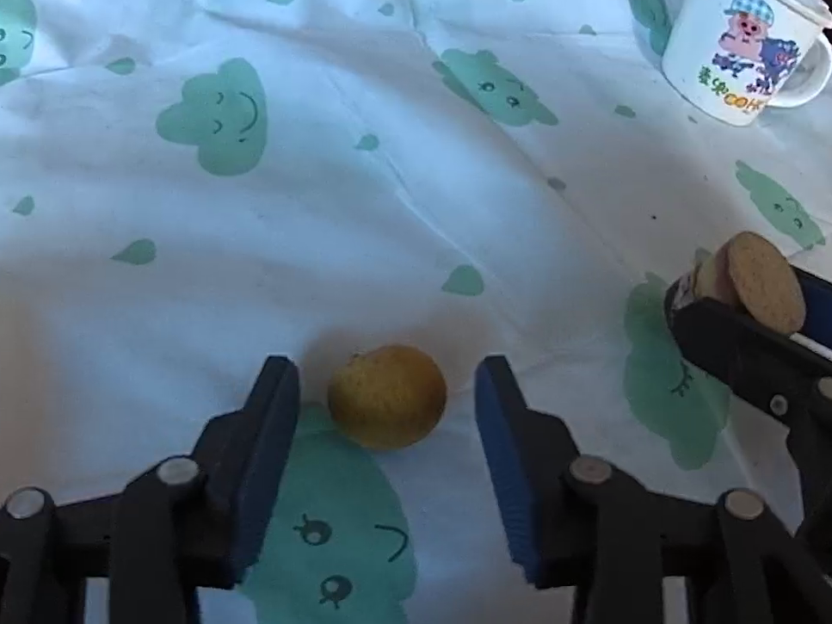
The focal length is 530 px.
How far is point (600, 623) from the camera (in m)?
0.046
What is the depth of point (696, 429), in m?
0.128
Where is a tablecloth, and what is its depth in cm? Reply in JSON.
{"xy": [228, 254], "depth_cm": 15.1}
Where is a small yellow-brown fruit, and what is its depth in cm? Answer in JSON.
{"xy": [388, 396], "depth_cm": 11.0}
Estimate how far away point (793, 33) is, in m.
0.211
